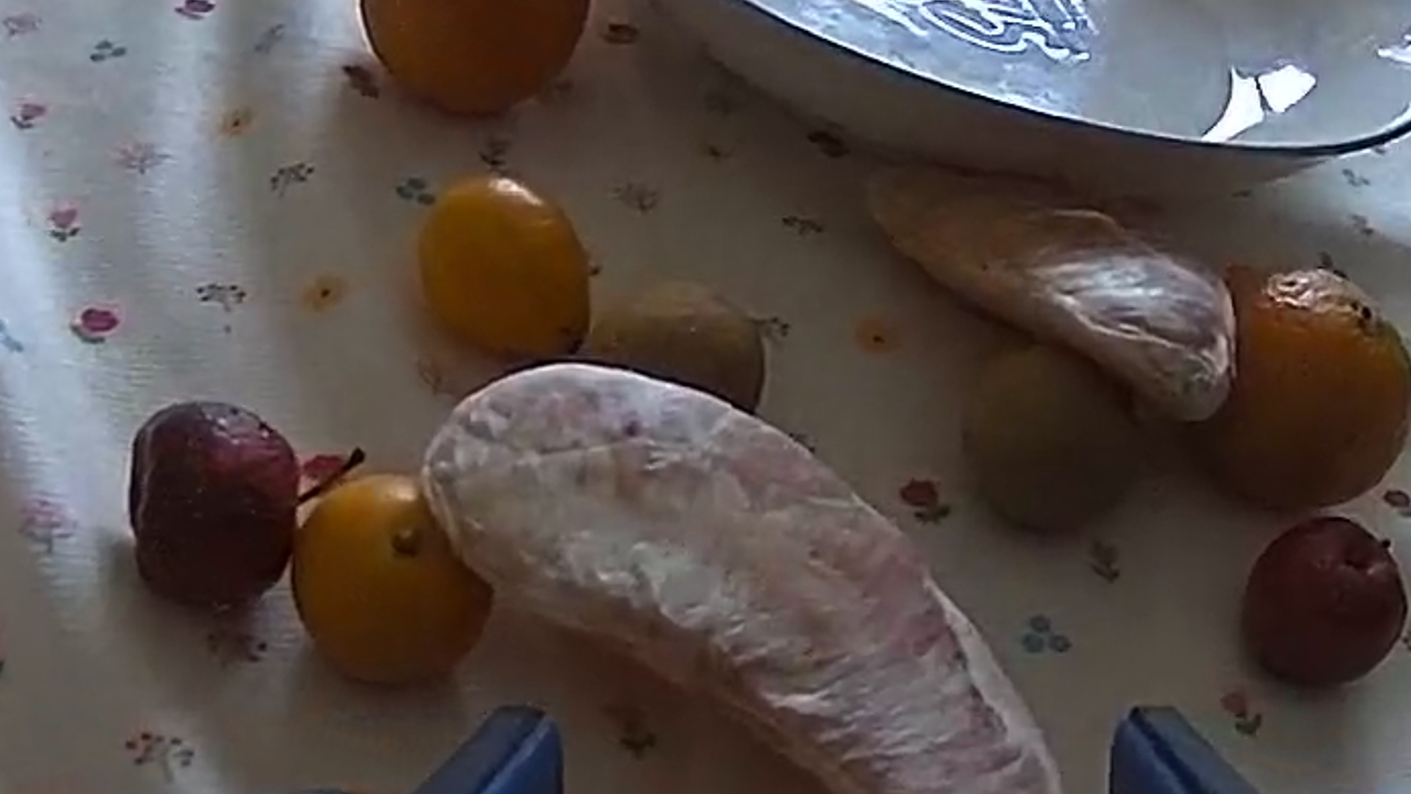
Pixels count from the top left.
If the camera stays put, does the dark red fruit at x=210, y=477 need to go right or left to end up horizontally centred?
right
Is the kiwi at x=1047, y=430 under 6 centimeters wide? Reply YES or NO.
YES
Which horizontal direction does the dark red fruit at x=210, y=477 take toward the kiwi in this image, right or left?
right
